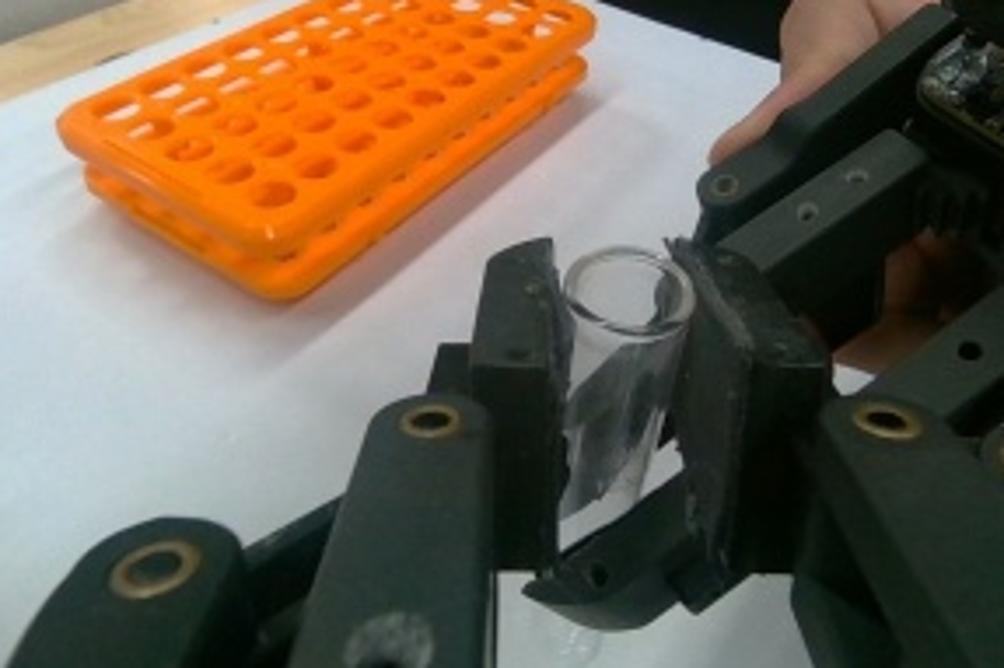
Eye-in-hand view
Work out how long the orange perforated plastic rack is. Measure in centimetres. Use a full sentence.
In real life, the orange perforated plastic rack is about 24.2 cm long.
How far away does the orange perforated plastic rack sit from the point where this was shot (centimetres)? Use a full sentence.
The orange perforated plastic rack appears at a camera distance of 30.6 cm.
